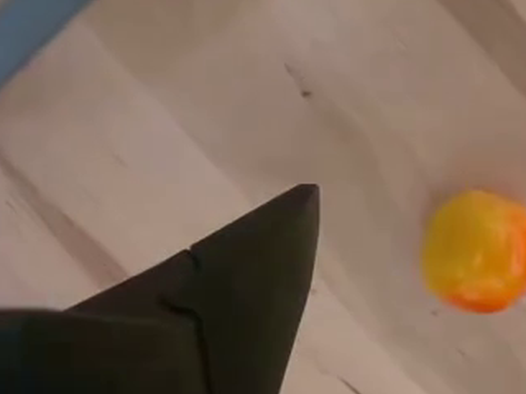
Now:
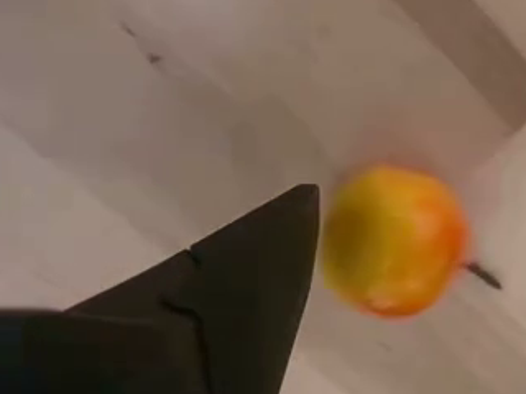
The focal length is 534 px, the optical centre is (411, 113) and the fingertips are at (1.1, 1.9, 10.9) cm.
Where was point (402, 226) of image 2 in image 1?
[490, 235]
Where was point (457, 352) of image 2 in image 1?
[523, 363]
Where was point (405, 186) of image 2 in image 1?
[492, 206]
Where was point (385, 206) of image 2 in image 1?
[477, 219]
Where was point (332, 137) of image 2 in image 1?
[435, 163]
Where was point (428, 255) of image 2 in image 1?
[510, 260]
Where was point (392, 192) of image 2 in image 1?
[481, 209]
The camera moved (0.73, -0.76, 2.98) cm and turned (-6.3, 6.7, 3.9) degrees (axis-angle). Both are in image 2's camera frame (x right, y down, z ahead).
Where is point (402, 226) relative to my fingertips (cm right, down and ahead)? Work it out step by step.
In image 1: (490, 235)
Lens distortion: small
With the camera's turn undone = (490, 235) rotated by (6.3, -6.7, -3.9) degrees = (432, 170)
Shift in y = 170 - 226 = -56 px
Pixels from centre = 170 - 113 = 57 px
Depth = (focal length × move down - pixels from centre × move ahead) / shift = (534 × (-0.76) - 57 × 2.98) / (-56) = (-405.84 - 169.86) / (-56) = -575.7 / (-56) = 10.3 cm
Right of the camera = (x - centre x) × depth / focal length = (402 - 411) × 10.3 / 534 = -0.2 cm
Down from the camera = (y - centre y) × depth / focal length = (226 - 113) × 10.3 / 534 = 2.2 cm
Offset = (right, down, depth) - fingertips = (-0.2, 2.2, 10.3) - (1.1, 1.9, 10.9) = (-1.3, 0.3, -0.6) cm
Would the fingertips close on that exact spot? yes
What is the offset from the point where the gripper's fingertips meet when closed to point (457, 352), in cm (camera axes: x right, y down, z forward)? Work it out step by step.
In image 1: (523, 363)
Lens distortion: small
With the camera's turn undone = (523, 363) rotated by (6.3, -6.7, -3.9) degrees = (469, 285)
Shift in y = 285 - 352 = -67 px
Pixels from centre = 285 - 113 = 172 px
Depth = (focal length × move down - pixels from centre × move ahead) / shift = (534 × (-0.76) - 172 × 2.98) / (-67) = (-405.84 - 512.56) / (-67) = -918.4 / (-67) = 13.7 cm
Right of the camera = (x - centre x) × depth / focal length = (457 - 411) × 13.7 / 534 = 1.2 cm
Down from the camera = (y - centre y) × depth / focal length = (352 - 113) × 13.7 / 534 = 6.1 cm
Offset = (right, down, depth) - fingertips = (1.2, 6.1, 13.7) - (1.1, 1.9, 10.9) = (0.1, 4.2, 2.8) cm
Would the fingertips close on that exact spot? no
